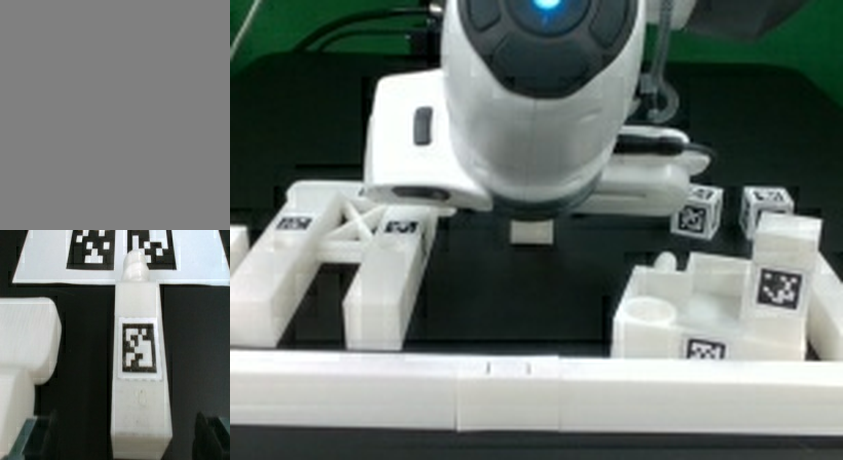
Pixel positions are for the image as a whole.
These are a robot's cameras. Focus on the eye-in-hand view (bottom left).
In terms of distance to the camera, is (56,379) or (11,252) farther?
(11,252)

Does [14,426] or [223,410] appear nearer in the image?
[14,426]

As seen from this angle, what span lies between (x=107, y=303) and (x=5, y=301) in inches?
3.13

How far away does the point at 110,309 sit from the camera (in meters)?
0.145

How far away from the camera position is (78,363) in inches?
5.05

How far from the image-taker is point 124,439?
81 mm

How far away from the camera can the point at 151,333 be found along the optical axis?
0.100 m

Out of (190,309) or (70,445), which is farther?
(190,309)

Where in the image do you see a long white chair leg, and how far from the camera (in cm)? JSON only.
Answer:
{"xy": [139, 353], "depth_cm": 9.5}

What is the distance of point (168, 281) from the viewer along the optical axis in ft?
0.500

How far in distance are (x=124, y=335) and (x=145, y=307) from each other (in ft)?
0.060

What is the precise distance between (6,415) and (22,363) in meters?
0.023

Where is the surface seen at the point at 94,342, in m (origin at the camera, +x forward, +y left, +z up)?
(0.134, 0.018, 0.000)

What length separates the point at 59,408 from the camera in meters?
0.117

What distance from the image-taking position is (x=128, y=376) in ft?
0.297

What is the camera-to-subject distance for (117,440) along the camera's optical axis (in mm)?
83

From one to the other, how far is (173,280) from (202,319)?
33 mm

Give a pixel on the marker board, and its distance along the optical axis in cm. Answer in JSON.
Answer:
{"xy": [98, 256], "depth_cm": 16.7}

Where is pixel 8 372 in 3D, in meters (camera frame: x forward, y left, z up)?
(0.097, 0.064, -0.010)
